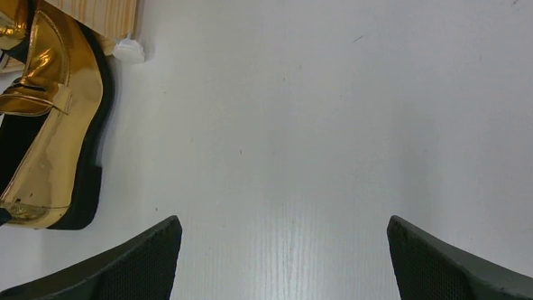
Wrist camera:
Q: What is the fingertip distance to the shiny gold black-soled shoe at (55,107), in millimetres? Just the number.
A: 351
